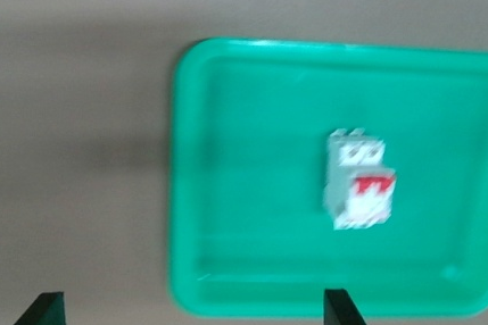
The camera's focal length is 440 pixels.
closer to the fingers: the green plastic tray at pixel <462, 119> or the small white-grey circuit breaker at pixel <361, 184> the small white-grey circuit breaker
